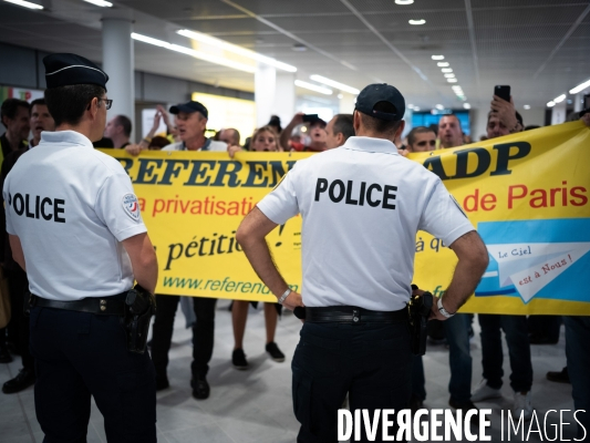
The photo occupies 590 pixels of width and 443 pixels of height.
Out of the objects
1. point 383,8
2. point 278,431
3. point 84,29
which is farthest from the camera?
point 84,29

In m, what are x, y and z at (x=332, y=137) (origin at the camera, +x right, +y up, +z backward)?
(0.19, 0.43, -3.03)

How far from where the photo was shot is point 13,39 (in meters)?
10.4

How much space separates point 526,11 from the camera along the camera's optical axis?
7.17m

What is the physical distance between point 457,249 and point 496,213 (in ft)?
4.42

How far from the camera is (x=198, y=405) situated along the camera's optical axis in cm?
404

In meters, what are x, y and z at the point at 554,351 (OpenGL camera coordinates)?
(2.35, -1.18, -5.40)

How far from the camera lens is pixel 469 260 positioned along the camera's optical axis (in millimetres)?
2084

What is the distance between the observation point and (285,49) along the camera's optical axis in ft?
35.7

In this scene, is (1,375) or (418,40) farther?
(418,40)

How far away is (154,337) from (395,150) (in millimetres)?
2650

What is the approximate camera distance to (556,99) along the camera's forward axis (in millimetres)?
20933

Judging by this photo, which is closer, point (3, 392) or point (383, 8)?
point (3, 392)

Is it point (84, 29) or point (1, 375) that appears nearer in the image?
point (1, 375)

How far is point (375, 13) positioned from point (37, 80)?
7.40 metres

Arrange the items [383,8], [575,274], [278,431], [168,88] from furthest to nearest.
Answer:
[168,88] → [383,8] → [278,431] → [575,274]

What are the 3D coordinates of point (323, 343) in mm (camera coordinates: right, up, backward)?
(102, -435, -2114)

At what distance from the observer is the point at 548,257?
316 cm

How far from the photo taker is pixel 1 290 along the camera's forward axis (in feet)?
14.4

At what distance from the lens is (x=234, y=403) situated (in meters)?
4.09

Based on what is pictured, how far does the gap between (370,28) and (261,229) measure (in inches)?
278

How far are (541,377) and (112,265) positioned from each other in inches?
149

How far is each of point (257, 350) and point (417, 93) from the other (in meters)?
16.3
